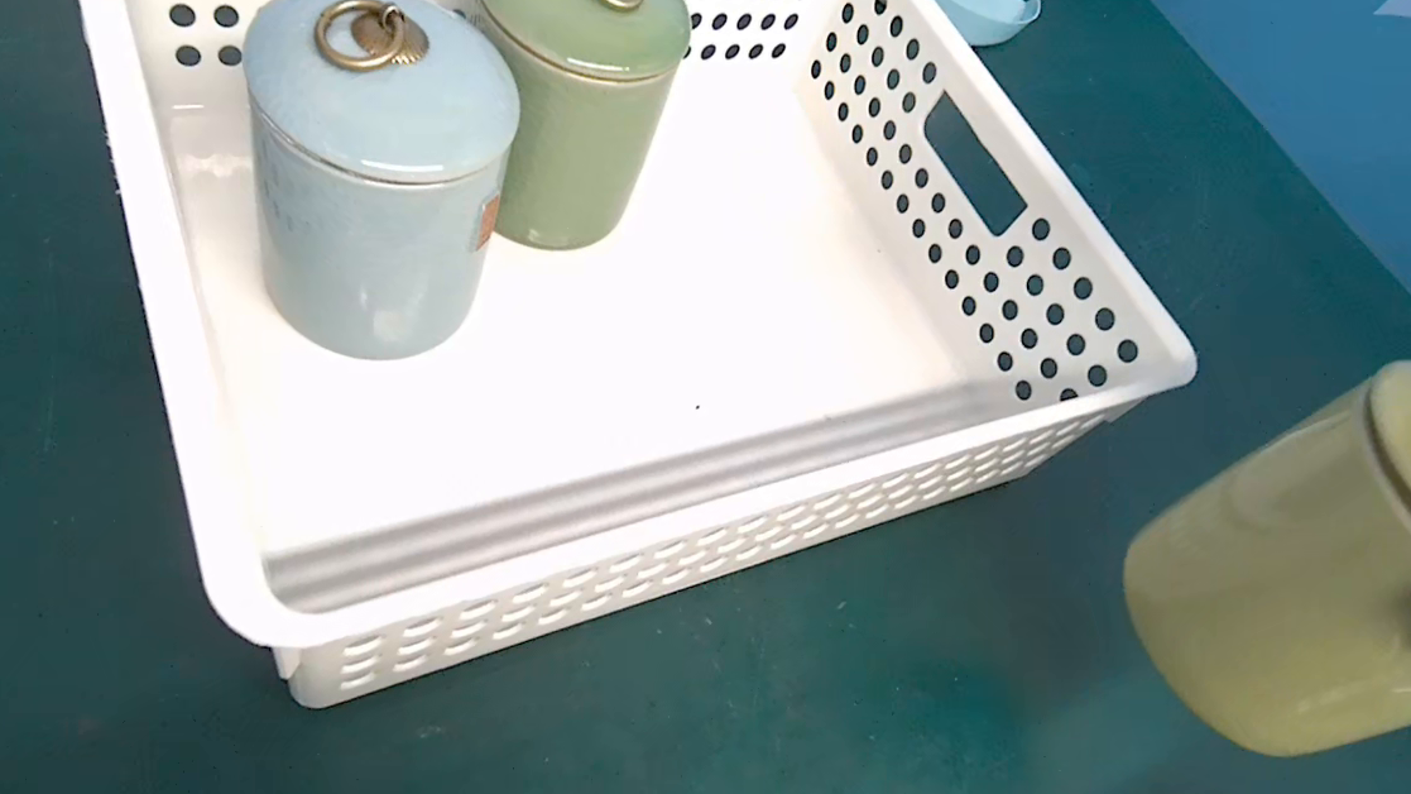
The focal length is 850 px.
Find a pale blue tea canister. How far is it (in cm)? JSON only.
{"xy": [379, 87], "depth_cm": 23.4}
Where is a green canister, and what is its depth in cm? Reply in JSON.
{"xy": [581, 14], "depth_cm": 28.0}
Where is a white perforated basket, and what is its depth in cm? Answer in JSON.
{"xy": [809, 357], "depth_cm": 35.9}
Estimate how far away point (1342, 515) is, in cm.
21.0
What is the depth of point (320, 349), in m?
0.29
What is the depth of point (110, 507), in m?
0.25
